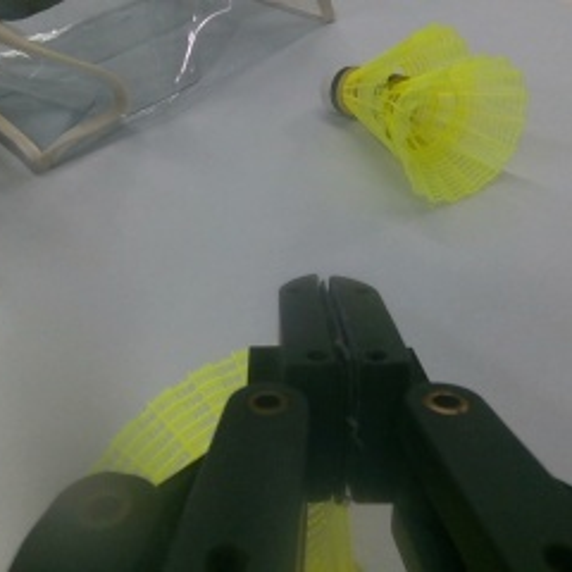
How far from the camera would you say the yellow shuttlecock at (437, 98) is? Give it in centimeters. about 24.9 centimeters
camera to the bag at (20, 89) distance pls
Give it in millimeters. about 382 millimeters
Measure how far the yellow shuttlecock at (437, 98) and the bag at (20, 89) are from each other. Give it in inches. about 12.0 inches
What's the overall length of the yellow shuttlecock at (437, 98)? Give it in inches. about 3.1 inches
